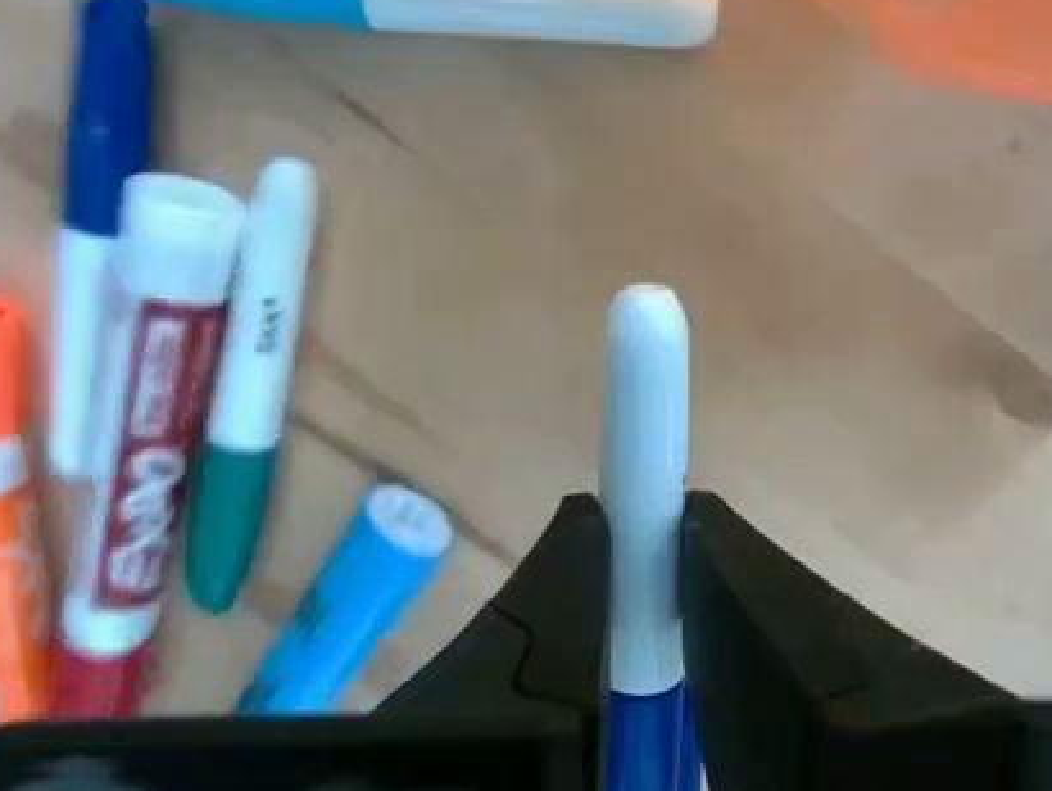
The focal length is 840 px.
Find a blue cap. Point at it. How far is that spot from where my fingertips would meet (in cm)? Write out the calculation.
Where the fingertips would meet: at (660, 543), depth ≈ 10.9 cm
Blue cap: at (111, 109), depth ≈ 13.0 cm
Ahead = object depth − fingertip depth = 13.0 − 10.9 = 2.1 cm
Right of the fingertips ≈ -8.4 cm
Down from the fingertips ≈ -6.4 cm
Distance = √(ahead² + right² + down²) = √(2.1² + (-8.4)² + (-6.4)²) = 10.8 cm
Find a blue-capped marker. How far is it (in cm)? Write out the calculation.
Position in the image: (391, 553)
Opposite edges: (310, 590), (381, 635)
Size in pixels = √((381 − 310)² + (635 − 590)²) = 84 px
Physical size ≈ 1.5 cm
Depth = focal length × physical size / size in pixels = 840 × 1.5 / 84 = 15.0 cm
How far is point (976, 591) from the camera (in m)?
0.15
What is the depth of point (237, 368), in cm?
14.1
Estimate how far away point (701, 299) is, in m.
0.14
